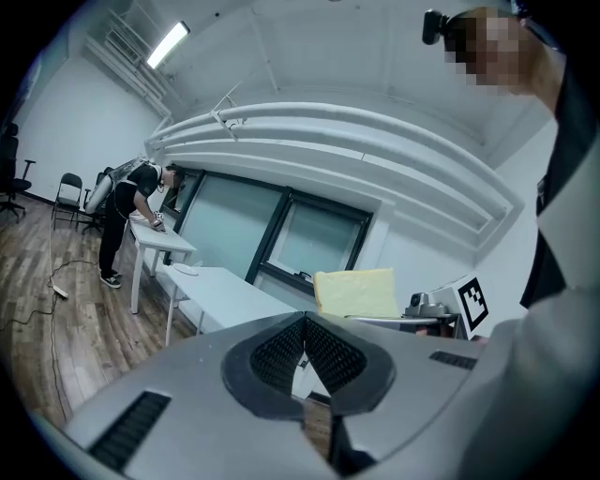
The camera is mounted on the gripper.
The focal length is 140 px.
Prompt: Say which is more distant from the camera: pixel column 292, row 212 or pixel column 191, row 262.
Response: Pixel column 191, row 262.

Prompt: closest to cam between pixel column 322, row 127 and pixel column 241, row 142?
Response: Pixel column 322, row 127.

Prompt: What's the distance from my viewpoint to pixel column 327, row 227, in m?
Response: 1.4 m.

